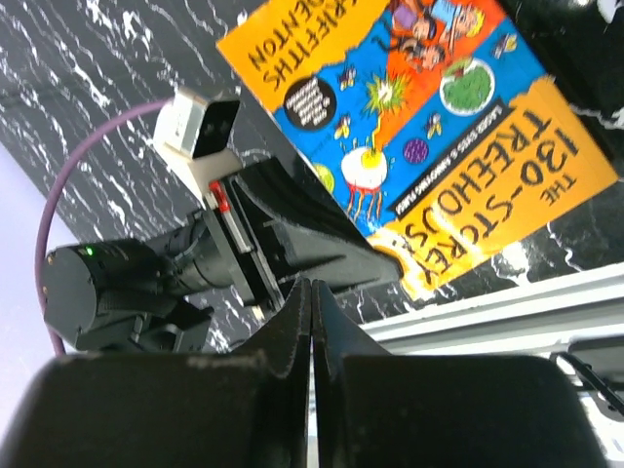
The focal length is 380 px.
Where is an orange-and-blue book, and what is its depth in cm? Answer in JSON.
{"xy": [421, 107], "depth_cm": 21.5}
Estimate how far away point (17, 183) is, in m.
0.800
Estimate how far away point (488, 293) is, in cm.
30.1
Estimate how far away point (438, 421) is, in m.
0.031
